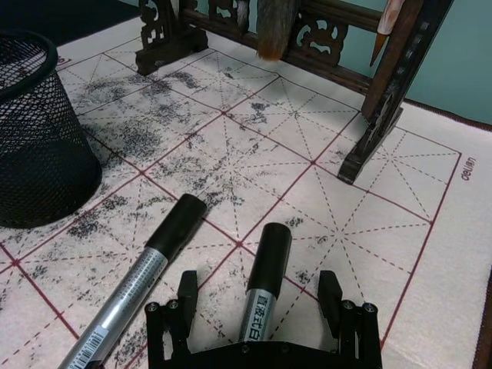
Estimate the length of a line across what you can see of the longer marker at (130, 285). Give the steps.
True size ≈ 1.6 cm
Opposite edges: (122, 279), (146, 296)
Size in pixels = √((146 - 122)² + (296 - 279)²) = 29 px
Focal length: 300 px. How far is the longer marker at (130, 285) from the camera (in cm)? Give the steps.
Depth = focal length · true size / size in pixels = 300 · 1.6 / 29 = 16.6 cm
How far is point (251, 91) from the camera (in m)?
0.324
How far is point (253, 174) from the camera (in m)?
0.245
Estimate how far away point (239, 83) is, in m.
0.334
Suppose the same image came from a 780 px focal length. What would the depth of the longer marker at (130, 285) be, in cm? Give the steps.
Depth = focal length · true size / size in pixels = 780 · 1.6 / 29 = 43.0 cm
